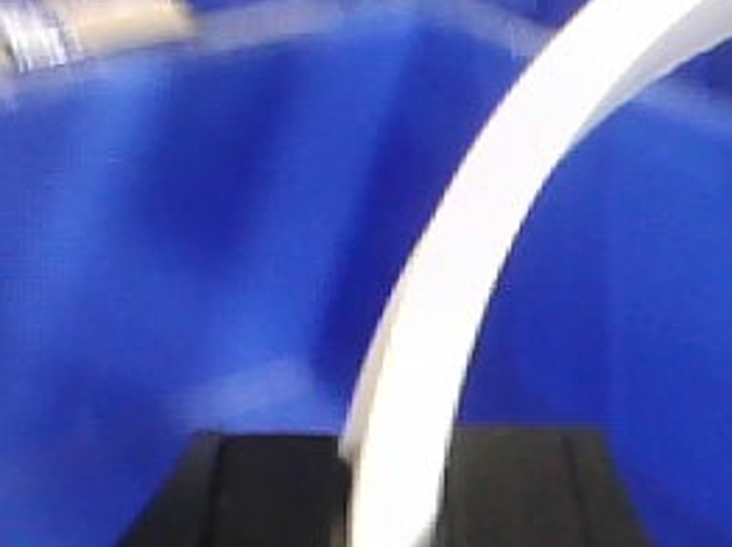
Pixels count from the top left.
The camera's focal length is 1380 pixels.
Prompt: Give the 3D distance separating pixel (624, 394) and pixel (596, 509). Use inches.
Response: 17.6

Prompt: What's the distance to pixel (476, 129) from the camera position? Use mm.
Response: 610

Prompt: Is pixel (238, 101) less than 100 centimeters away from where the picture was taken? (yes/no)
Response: Yes

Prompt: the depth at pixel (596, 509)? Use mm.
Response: 104

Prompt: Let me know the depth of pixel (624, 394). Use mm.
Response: 542

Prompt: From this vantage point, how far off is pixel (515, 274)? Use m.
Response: 0.592

